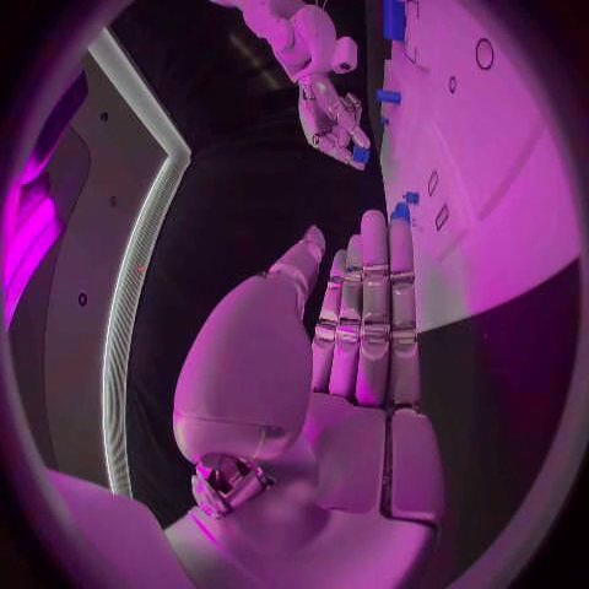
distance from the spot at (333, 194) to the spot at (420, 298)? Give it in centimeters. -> 66cm
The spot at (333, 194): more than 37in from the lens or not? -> no
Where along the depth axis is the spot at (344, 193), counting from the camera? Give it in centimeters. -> 70cm
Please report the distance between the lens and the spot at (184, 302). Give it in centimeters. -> 82cm
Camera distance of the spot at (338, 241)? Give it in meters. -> 0.65m
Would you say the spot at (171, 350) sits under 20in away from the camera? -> no
